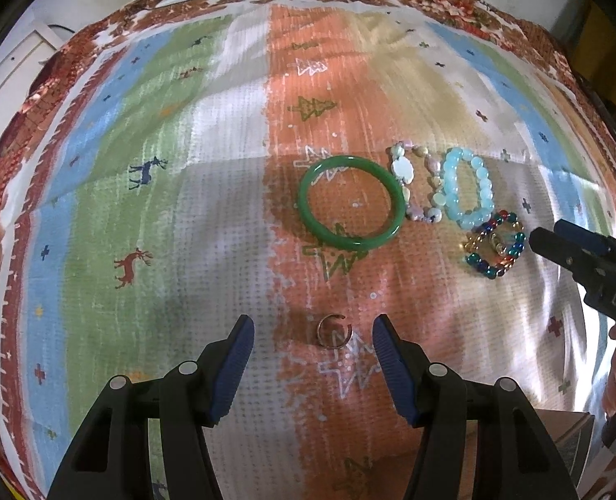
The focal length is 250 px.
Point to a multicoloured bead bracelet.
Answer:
[495,246]

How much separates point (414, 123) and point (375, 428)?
238 millimetres

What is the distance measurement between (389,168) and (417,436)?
7.35 inches

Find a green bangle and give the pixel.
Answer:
[351, 203]

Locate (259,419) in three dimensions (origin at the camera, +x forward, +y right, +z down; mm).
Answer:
(114, -27, 92)

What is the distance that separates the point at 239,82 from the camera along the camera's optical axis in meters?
0.209

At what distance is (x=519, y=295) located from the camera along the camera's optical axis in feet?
0.474

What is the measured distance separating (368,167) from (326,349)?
12.9cm

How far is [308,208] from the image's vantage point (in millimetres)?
163

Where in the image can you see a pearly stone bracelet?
(415, 184)

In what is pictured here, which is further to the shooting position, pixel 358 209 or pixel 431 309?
pixel 358 209

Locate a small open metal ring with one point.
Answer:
(333, 330)

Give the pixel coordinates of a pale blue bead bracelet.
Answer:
[468,192]

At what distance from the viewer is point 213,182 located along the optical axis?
167mm

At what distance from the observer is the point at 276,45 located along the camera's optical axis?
0.239 metres

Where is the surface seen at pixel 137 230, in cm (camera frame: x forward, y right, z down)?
(15.2, -12.3, -1.5)

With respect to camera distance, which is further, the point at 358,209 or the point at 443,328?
the point at 358,209

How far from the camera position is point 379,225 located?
161mm

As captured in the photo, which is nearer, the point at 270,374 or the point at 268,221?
the point at 270,374

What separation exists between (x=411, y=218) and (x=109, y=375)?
236 millimetres

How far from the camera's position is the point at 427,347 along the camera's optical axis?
13.3cm

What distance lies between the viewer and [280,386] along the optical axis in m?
0.122
